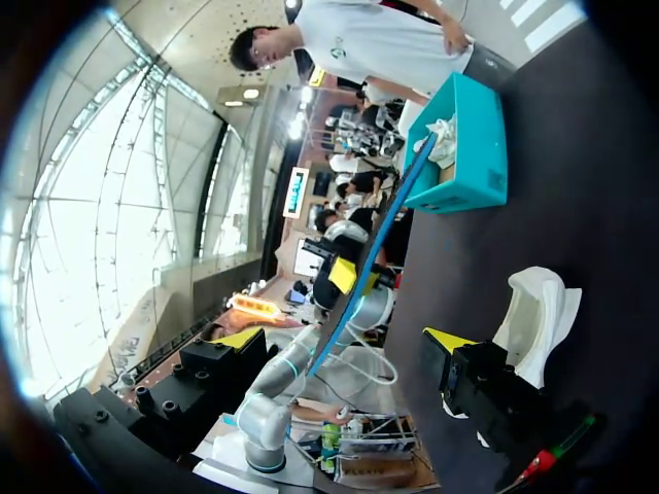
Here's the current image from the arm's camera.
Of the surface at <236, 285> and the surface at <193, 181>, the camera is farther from the surface at <236, 285>.
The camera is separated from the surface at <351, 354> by 1.1m.
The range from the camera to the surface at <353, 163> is 4.3m.
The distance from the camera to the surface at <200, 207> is 4.6m.
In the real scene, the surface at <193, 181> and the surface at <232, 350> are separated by 5.8m, point to point.
